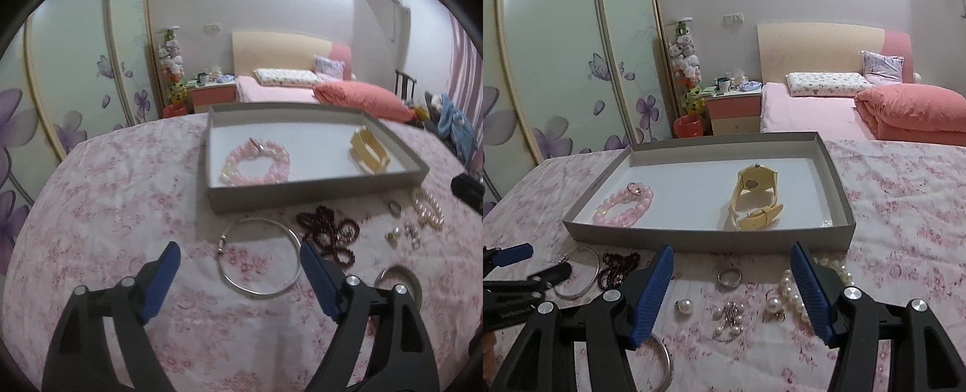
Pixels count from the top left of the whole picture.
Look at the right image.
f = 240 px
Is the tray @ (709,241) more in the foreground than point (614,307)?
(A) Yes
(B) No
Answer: (B)
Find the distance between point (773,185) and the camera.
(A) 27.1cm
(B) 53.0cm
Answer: (A)
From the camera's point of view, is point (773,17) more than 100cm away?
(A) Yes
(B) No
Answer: (A)
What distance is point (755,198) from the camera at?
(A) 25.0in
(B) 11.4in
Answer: (B)
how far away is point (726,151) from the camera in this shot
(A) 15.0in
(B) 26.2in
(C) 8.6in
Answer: (A)
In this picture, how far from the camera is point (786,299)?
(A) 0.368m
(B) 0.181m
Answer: (B)
